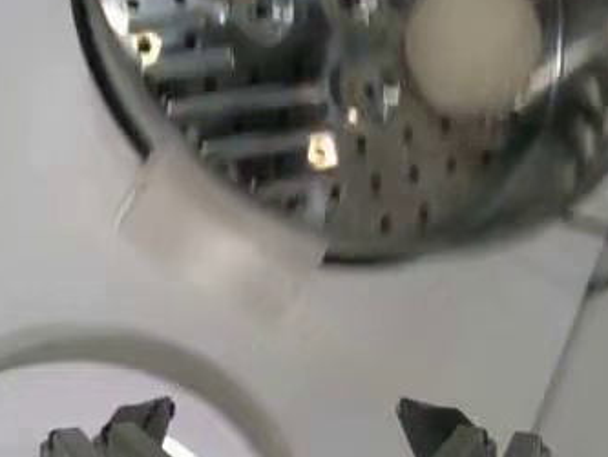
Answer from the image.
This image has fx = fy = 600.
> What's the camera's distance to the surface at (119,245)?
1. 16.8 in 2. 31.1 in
1
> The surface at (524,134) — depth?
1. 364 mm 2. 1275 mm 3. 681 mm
1
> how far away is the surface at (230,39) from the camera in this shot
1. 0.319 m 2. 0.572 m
1
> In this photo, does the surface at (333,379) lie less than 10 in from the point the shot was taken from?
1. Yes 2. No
2
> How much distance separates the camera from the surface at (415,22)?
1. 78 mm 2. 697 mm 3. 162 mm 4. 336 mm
4
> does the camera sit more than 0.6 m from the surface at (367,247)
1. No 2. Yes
1
